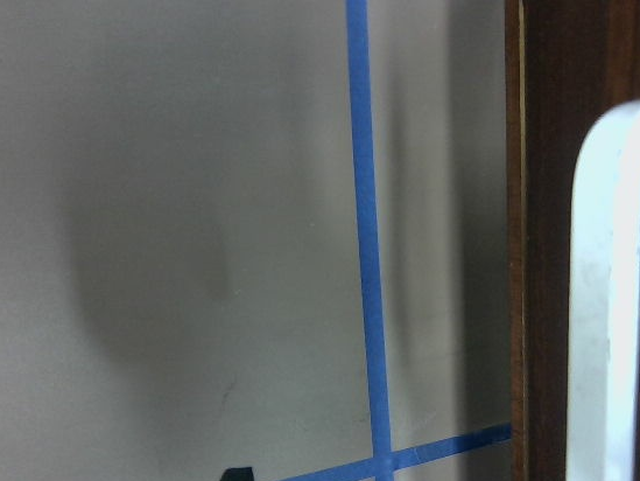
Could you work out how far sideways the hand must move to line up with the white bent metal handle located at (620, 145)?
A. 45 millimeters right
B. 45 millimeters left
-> A.
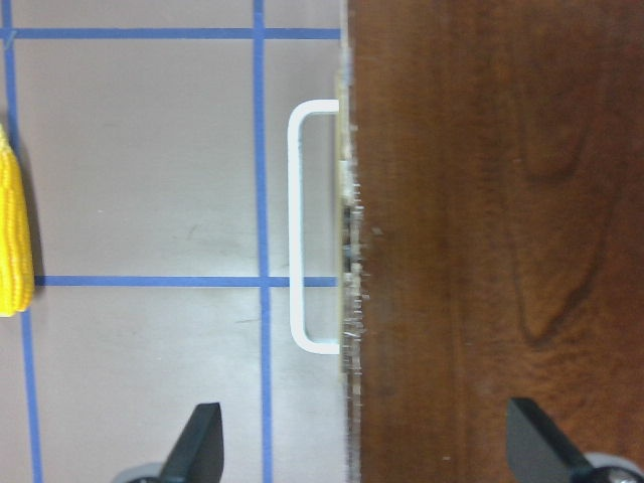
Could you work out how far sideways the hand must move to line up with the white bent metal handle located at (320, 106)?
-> 16 millimeters left
